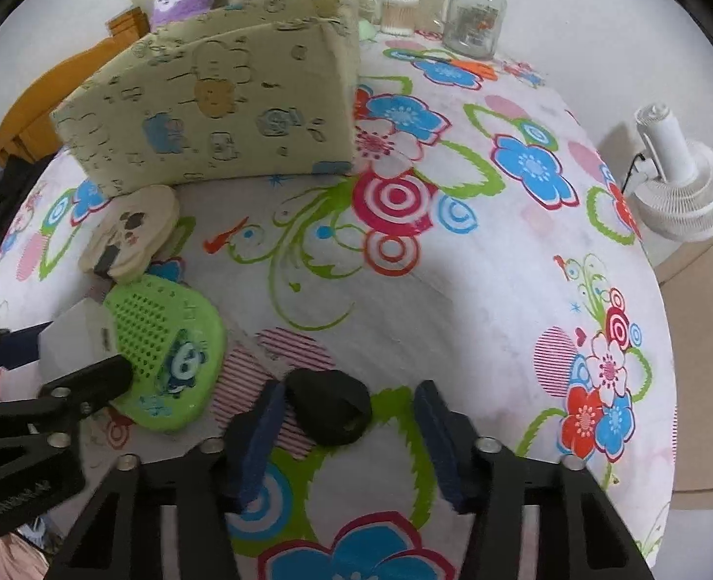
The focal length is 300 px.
Determine whether the black rounded car-key fob seen at 330,407 or the spot at pixel 518,155 is closer to the camera. The black rounded car-key fob seen at 330,407.
Which has more distance from the camera: the spot at pixel 390,178 or the spot at pixel 379,387? The spot at pixel 390,178.
I want to know how far the spot at pixel 427,359 is from the camera. 128 millimeters.
Need to know the nearer one: the spot at pixel 511,382 or the spot at pixel 600,284. The spot at pixel 511,382.
Determine the distance from the black rounded car-key fob seen at 330,407 to the spot at pixel 379,387. 23 millimeters.
How far away does the spot at pixel 334,105 sit from the point where this was shot? 125 millimeters.
